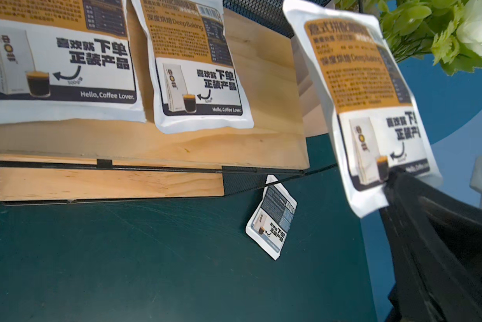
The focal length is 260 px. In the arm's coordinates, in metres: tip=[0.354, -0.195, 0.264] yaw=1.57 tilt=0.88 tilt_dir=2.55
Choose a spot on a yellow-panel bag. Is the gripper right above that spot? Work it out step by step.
Yellow-panel bag: at (364, 87)
Going straight down, the gripper lands at: (81, 265)
Offset right in the image ≈ 0.094 m
Offset up in the image ≈ 0.106 m
Image right, in the arm's axes = (cos(yaw), sin(yaw)) = (cos(1.57), sin(1.57)) = (0.001, 1.000)
Image up, in the arm's axes = (-sin(yaw), cos(yaw)) = (-1.000, 0.001)
Move = offset right · image right + offset up · image up = 0.094 · (0.001, 1.000) + 0.106 · (-1.000, 0.001) = (-0.106, 0.094) m
New position = tip + move = (0.354, -0.195) + (-0.106, 0.094) = (0.248, -0.101) m
Length of the move = √((-0.106)² + 0.094²) = 0.142 m
Lined up (within 0.02 m)? 0.142 ≥ 0.02, so no
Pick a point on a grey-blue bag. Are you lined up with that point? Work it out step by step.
Grey-blue bag: at (272, 220)
Going straight down, the gripper lands at: (81, 265)
Offset right in the image ≈ 0.302 m
Offset up in the image ≈ 0.054 m
Image right, in the arm's axes = (cos(yaw), sin(yaw)) = (cos(1.57), sin(1.57)) = (0.001, 1.000)
Image up, in the arm's axes = (-sin(yaw), cos(yaw)) = (-1.000, 0.001)
Move = offset right · image right + offset up · image up = 0.302 · (0.001, 1.000) + 0.054 · (-1.000, 0.001) = (-0.054, 0.302) m
New position = tip + move = (0.354, -0.195) + (-0.054, 0.302) = (0.300, 0.107) m
Length of the move = √((-0.054)² + 0.302²) = 0.307 m
Lined up (within 0.02 m)? 0.307 ≥ 0.02, so no
